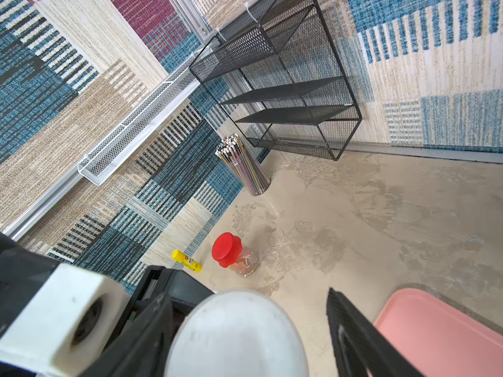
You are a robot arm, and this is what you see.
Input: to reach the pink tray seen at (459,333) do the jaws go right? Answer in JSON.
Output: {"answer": true}
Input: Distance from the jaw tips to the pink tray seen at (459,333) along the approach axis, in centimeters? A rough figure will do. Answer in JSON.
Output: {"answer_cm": 11}
